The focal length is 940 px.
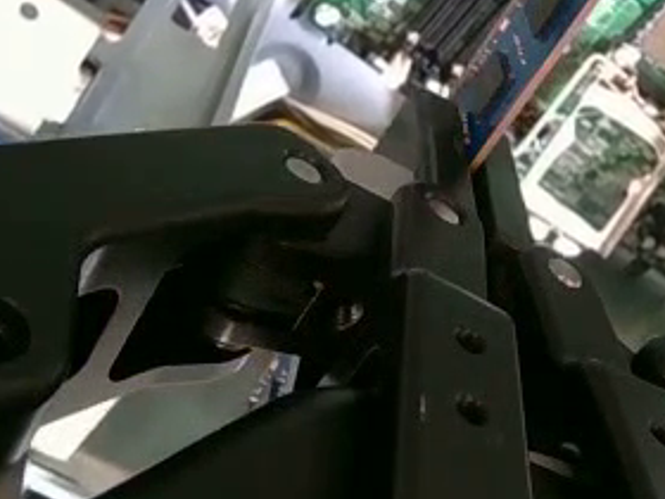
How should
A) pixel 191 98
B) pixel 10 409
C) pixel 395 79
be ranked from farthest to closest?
1. pixel 395 79
2. pixel 191 98
3. pixel 10 409

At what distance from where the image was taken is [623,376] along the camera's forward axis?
0.098 meters

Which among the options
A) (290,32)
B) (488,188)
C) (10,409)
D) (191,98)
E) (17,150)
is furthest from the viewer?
(290,32)

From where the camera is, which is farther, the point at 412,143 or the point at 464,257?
the point at 412,143

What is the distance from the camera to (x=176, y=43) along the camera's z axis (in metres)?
0.268

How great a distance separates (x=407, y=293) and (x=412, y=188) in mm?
33

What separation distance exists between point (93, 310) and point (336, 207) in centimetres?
3.0

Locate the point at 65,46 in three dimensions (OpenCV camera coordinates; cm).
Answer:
(-5.2, -4.0, 18.6)

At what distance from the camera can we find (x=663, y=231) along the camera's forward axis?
37.1 cm

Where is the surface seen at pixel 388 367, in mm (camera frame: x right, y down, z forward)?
(5, 11, 87)

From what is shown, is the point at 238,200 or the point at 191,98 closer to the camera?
the point at 238,200

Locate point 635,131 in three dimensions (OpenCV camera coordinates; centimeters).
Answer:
(11.5, -4.5, 34.7)

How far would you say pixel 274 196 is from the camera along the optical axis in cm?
10.6

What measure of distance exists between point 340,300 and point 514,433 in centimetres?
3.5

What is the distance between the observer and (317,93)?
35.9 cm

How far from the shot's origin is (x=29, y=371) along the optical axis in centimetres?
7.2

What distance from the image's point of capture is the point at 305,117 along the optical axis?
13.96 inches

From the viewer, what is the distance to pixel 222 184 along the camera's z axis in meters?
0.102

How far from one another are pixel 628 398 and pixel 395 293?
0.026 meters

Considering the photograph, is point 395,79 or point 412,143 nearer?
point 412,143

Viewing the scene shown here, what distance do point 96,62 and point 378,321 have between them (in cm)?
16.2

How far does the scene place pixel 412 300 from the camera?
0.304ft
